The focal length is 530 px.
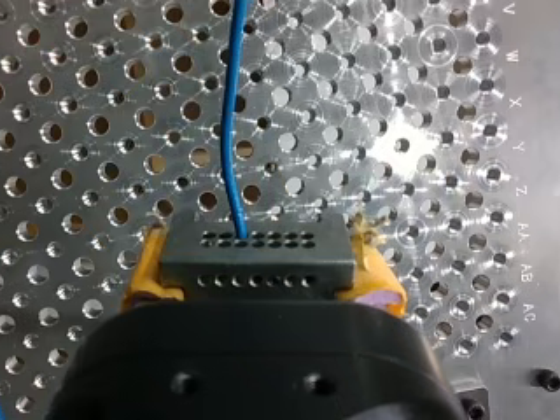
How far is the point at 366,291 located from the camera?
118mm

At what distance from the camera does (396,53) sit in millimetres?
235

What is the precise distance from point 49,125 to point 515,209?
0.705 feet

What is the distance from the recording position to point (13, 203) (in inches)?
9.01

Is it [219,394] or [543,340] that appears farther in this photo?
[543,340]

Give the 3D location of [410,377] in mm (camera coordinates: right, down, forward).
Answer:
(19, 24, 76)

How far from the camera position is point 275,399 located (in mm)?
71

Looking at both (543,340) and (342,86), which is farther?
(543,340)

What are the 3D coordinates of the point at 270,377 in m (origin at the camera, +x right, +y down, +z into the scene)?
(-0.001, 0.024, 0.075)

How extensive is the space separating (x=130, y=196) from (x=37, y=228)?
0.143ft

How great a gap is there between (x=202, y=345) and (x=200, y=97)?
0.167 m

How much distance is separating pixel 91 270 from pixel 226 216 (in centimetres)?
6.7

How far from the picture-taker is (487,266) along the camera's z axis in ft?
0.841

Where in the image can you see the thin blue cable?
[228, 112]

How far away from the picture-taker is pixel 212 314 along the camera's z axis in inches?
3.37

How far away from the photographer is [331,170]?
0.241 metres

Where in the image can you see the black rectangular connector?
[254, 258]

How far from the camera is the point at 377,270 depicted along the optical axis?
0.125 meters
